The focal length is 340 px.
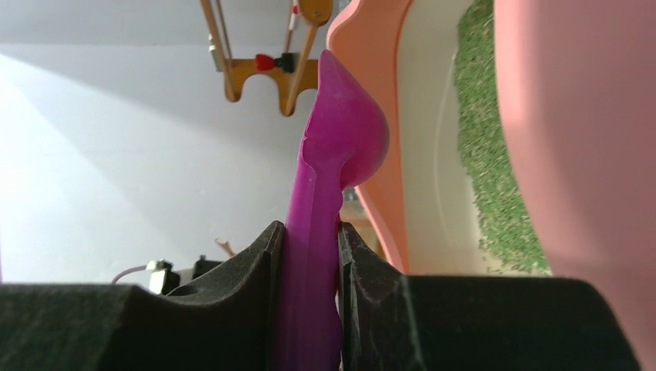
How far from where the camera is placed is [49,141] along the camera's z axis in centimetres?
89.6

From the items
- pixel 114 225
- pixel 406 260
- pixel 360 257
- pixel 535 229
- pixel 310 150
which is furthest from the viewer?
pixel 114 225

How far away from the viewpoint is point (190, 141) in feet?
3.17

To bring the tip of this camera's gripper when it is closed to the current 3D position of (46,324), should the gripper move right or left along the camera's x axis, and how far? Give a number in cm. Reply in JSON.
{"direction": "left", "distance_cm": 1.9}

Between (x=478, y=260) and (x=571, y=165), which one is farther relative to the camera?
(x=478, y=260)

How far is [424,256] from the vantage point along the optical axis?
36.9 cm

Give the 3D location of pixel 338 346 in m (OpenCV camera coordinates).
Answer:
(0.003, 0.049, 0.104)

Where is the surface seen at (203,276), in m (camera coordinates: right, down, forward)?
(-0.032, 0.022, 0.086)

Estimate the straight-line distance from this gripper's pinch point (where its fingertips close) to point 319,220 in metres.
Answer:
0.02

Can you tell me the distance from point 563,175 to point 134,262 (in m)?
1.07

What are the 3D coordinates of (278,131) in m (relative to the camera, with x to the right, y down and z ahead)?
(-0.150, -0.175, 1.013)

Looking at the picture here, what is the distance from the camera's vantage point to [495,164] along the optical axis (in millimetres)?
322

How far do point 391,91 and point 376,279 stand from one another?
1.009 feet

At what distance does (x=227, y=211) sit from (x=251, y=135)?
0.773 ft

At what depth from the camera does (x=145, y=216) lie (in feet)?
3.11

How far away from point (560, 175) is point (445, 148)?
10.72 inches

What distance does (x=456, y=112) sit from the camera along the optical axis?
0.37 metres

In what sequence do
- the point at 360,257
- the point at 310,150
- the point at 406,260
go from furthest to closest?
the point at 406,260 > the point at 310,150 > the point at 360,257

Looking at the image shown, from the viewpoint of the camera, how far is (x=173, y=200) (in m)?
0.96

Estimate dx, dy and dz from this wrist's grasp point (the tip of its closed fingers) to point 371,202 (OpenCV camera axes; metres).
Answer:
(0.051, -0.004, 0.187)

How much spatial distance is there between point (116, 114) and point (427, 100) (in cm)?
90.2

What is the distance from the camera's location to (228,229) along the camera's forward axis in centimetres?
99.2

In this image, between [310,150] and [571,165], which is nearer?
[571,165]

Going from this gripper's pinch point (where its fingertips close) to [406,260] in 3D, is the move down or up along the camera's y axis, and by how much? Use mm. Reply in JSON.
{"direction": "down", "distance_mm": 59}

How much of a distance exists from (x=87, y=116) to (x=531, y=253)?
1.08m

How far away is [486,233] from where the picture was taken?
35.3cm
